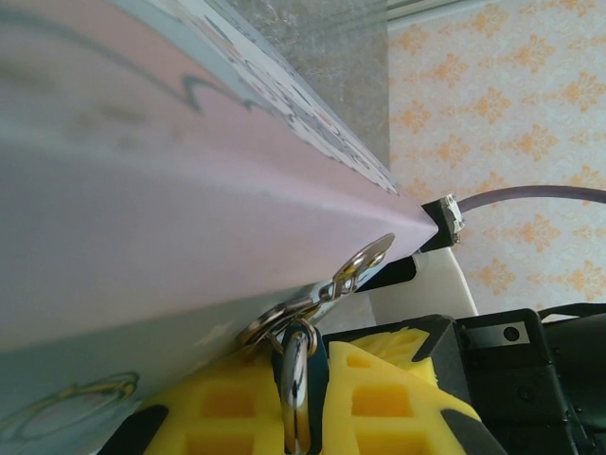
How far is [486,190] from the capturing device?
2.030 feet

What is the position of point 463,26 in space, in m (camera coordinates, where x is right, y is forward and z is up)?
(0.285, 0.636, 0.348)

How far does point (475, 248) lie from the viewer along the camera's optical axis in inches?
24.66

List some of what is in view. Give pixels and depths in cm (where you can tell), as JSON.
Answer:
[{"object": "pale blue cartoon-printed tin", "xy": [143, 189], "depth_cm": 4.0}, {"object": "purple cable", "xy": [530, 193]}, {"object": "tiny dark teal padlock", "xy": [319, 374], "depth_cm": 7.4}, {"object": "metal latch rings", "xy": [285, 320]}]

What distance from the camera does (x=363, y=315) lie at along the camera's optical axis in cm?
49.4

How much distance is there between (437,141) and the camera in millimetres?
656

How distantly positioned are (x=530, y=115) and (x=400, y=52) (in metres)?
0.253

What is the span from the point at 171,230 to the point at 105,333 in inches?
0.70

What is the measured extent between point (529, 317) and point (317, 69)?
1.016ft

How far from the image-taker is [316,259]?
0.258 ft

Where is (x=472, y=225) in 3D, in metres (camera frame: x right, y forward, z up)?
(0.295, 0.629, 0.006)

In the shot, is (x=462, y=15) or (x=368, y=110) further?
(x=462, y=15)

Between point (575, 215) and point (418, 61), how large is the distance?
366 millimetres

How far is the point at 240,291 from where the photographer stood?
66 millimetres

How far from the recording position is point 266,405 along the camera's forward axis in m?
0.067

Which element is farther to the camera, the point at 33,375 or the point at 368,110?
the point at 368,110

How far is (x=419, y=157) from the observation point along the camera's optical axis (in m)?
0.670
